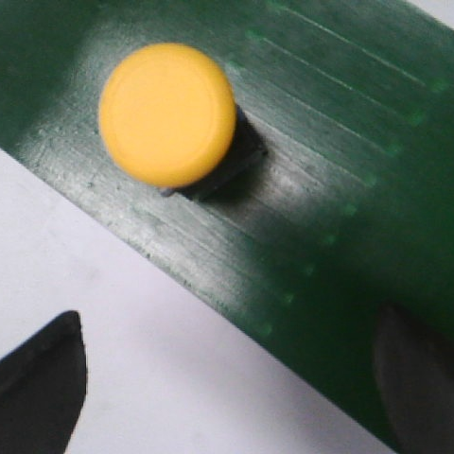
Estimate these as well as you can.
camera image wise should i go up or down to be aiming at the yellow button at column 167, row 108 The answer is up.
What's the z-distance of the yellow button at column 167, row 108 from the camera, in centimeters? Its depth is about 9.9 cm.
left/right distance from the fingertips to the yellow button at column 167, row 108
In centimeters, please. Around 1.6 cm to the left.
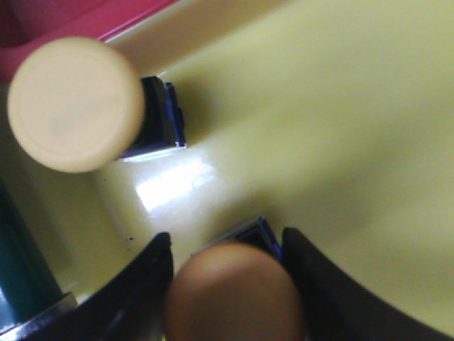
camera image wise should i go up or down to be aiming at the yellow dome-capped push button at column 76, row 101 The answer is up.
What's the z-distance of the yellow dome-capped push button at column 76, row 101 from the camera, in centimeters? Its depth is about 9.9 cm.
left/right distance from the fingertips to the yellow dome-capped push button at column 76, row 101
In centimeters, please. Around 4.5 cm to the left.
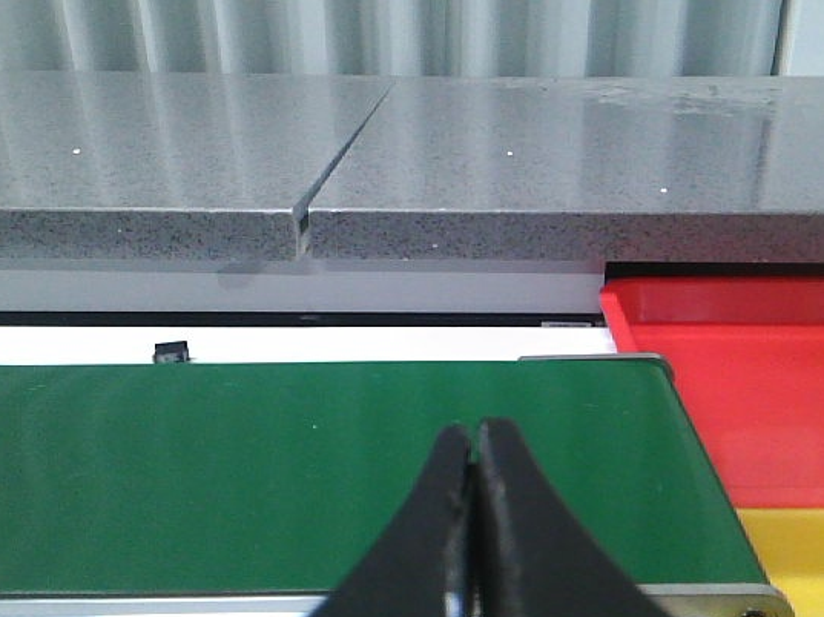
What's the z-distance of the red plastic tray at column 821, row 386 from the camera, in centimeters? Its depth is about 49.0 cm.
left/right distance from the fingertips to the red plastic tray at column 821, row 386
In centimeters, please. Around 22.0 cm to the right.
